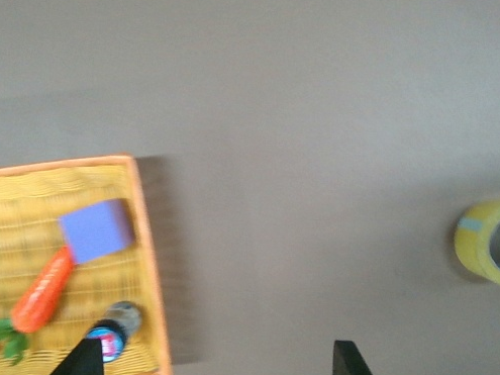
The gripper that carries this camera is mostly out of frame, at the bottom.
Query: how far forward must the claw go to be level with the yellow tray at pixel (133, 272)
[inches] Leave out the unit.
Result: 13.9
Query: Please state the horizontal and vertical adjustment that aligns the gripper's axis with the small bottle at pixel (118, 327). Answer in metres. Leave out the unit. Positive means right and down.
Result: -0.135, 0.095
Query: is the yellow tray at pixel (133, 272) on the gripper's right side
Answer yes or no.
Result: no
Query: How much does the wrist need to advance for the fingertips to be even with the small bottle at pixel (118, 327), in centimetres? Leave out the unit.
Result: 28.6
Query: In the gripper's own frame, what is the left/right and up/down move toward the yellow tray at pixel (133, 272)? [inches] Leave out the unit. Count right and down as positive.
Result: -5.3, 1.8
